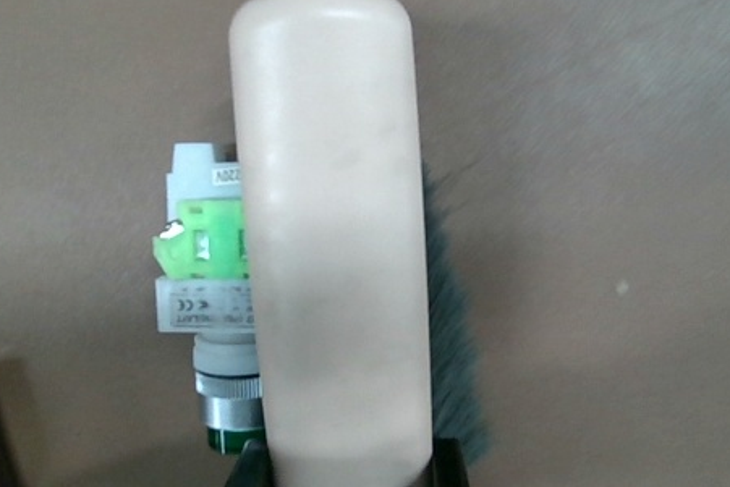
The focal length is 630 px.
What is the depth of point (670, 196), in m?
0.171
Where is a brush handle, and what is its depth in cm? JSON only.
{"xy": [322, 63], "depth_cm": 12.1}
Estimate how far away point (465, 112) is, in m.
0.175
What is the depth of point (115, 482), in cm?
19.8
